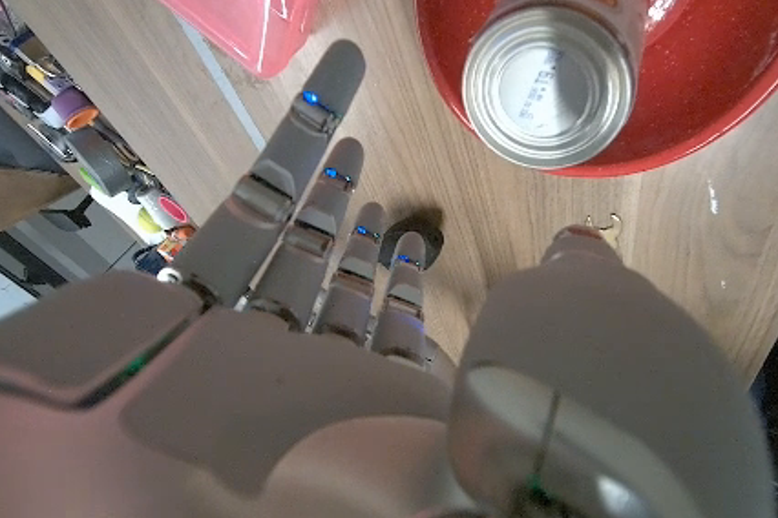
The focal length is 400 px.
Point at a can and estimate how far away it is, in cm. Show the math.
Pixel: (552, 62)
Edge pixels: (486, 25), (641, 51)
Span in the image = √((641 − 486)² + (51 − 25)²) = 157 px
Physical span ≈ 5.4 cm
Distance from the camera = focal length × physical span ÷ span in the image = 400 × 5.4 ÷ 157 = 13.8 cm
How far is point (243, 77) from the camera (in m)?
0.37
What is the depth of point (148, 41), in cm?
38.8
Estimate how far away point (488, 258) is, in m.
0.41
